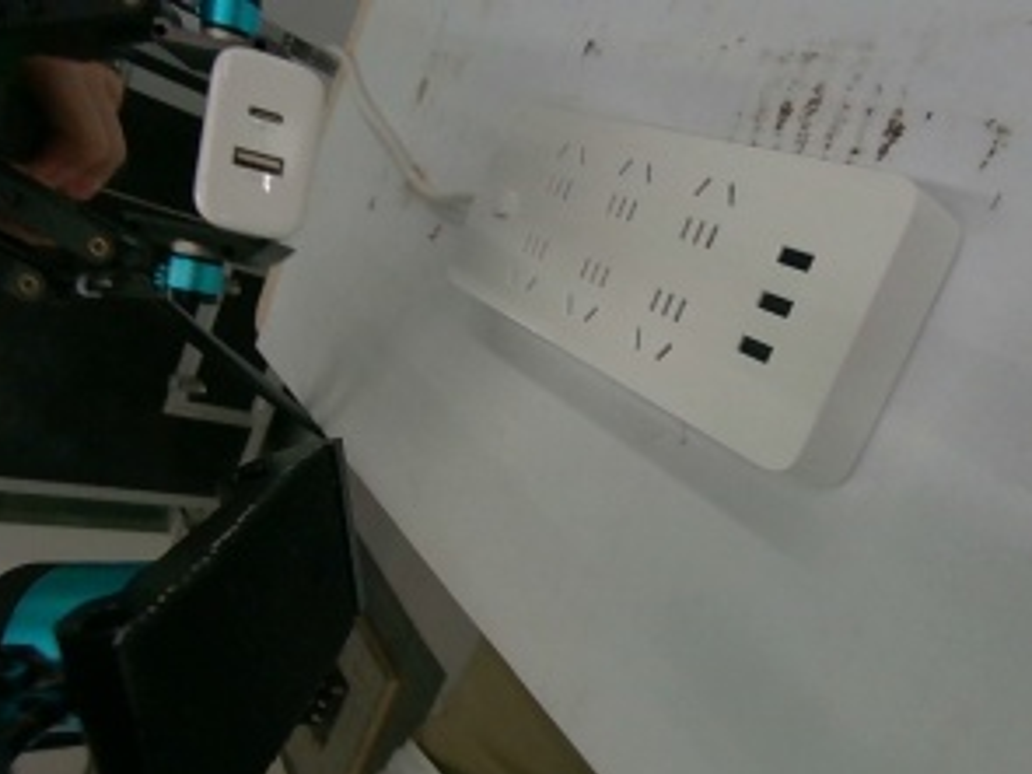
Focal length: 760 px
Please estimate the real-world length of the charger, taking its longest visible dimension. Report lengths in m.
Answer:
0.047
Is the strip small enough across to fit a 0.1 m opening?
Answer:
Yep
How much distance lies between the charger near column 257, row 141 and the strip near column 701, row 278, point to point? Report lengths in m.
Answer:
0.131
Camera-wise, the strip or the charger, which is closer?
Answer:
charger
